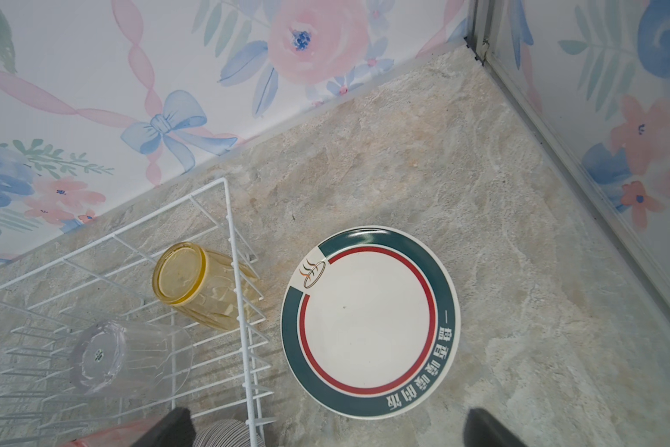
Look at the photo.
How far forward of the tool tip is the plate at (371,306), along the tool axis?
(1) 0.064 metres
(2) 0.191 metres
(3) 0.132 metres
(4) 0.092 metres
2
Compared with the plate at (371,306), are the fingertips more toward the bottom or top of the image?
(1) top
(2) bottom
2
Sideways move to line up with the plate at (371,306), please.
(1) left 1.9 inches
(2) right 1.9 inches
2
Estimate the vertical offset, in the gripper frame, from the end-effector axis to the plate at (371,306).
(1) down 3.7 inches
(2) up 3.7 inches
1
